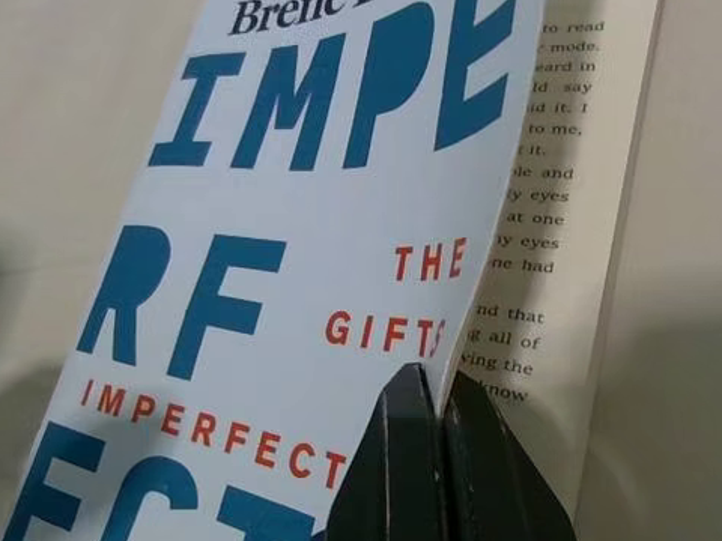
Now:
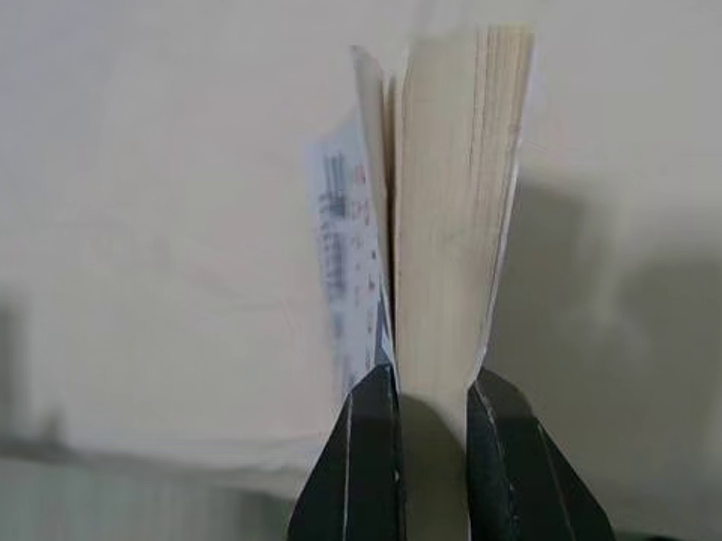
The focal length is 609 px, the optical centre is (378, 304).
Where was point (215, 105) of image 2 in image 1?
[20, 33]
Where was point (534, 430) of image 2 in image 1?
on the gripper
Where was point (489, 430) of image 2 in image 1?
on the gripper
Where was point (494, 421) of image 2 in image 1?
on the gripper
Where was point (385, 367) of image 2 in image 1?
on the gripper
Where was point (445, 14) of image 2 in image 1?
out of view
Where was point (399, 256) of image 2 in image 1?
moved
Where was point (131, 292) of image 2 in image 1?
out of view
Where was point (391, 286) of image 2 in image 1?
moved
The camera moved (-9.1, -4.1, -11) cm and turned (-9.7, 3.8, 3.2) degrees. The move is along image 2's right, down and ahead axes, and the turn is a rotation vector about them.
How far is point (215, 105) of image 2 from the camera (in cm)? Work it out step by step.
In image 1: (20, 33)
Lens distortion: small
With the camera's turn undone = (20, 33) rotated by (9.7, -3.8, -3.2) degrees = (-96, -93)
Disparity in x = -96 − 215 = -311 px
Pixels from centre = -96 − 378 = -474 px
Depth = (focal length × move right − pixels from centre × move ahead) / disparity = (609 × (-9.1) − (-474) × (-11)) / (-311) = (-5541.9 − 5214) / (-311) = -10755.9 / (-311) = 34.6 cm
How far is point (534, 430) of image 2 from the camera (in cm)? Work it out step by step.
In image 1: it moves with the camera, so can't triangulate
Depth ≈ 8.2 cm
